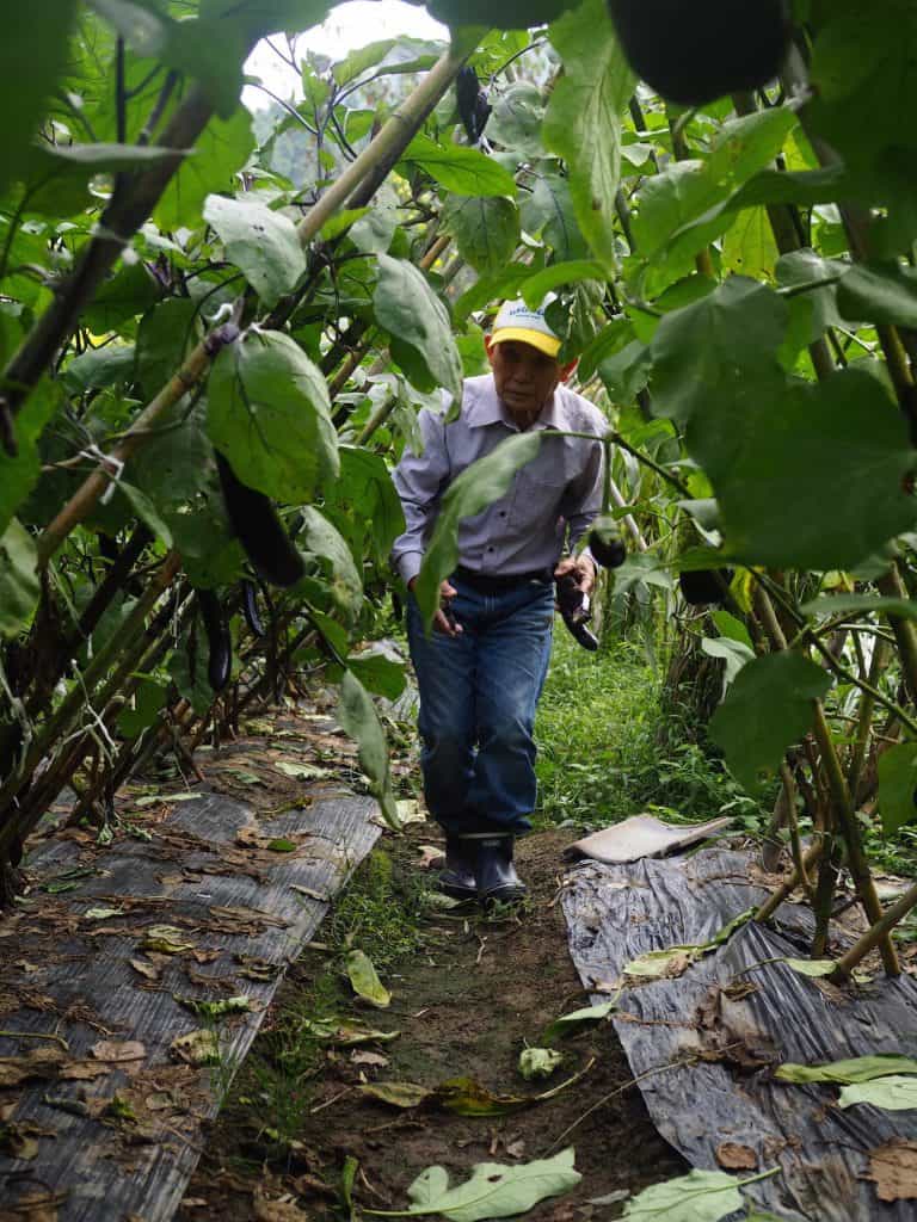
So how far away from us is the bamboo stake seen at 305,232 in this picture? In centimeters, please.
I'd estimate 327.4 centimeters.
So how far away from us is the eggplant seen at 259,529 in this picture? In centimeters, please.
I'd estimate 328.6 centimeters.
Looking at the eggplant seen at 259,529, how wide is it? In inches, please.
Looks like 2.9 inches.
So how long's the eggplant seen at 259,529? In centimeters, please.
around 25.1 centimeters
